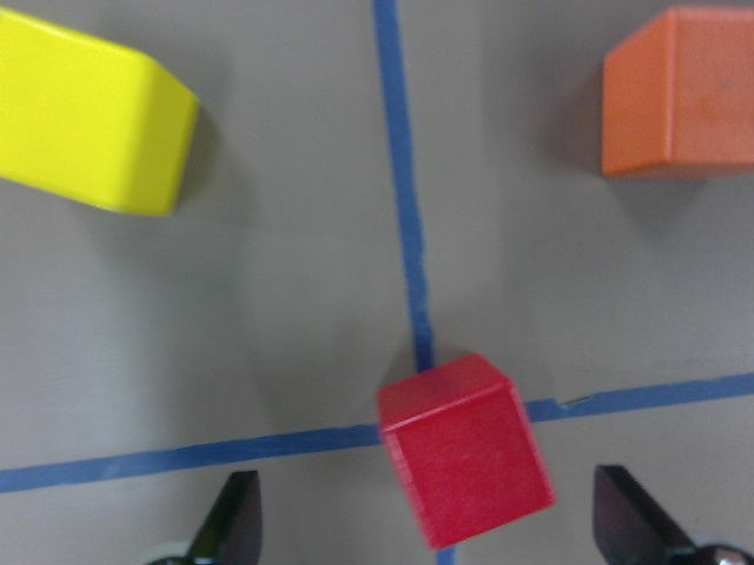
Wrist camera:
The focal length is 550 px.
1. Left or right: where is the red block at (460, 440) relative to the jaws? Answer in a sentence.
To grasp the red block at (460, 440), the jaws have to slide right.
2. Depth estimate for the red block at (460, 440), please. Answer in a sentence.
In this image, the depth of the red block at (460, 440) is roughly 200 mm.
